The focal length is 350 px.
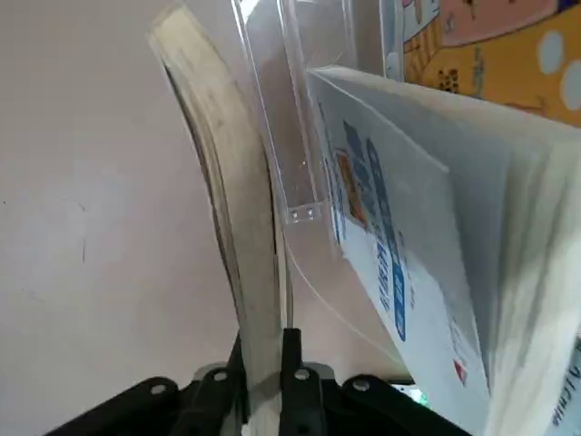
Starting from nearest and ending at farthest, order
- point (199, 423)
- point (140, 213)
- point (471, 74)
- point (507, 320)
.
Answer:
point (199, 423)
point (507, 320)
point (471, 74)
point (140, 213)

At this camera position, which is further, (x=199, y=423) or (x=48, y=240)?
(x=48, y=240)

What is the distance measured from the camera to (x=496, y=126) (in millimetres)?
97

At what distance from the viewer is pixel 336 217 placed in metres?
0.337

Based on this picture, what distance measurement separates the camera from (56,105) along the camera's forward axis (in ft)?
1.266

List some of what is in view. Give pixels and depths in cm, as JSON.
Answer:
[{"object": "book", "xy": [232, 209], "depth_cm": 11.1}]

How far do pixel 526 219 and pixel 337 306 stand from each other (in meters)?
0.460

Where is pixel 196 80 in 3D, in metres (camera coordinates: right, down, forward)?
(-0.029, -0.042, 0.106)

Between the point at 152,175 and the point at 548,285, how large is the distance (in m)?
0.413

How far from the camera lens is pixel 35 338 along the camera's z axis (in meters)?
0.578

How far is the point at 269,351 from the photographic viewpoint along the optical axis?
125 millimetres

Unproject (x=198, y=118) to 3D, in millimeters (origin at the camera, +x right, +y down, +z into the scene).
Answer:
(-28, -31, 106)

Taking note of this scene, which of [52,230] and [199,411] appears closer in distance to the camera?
[199,411]

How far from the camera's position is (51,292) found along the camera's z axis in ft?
1.723

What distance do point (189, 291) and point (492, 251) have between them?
1.571ft

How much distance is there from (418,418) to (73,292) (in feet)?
1.873

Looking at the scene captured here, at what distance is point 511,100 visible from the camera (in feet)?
0.382

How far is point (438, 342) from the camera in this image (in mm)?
162
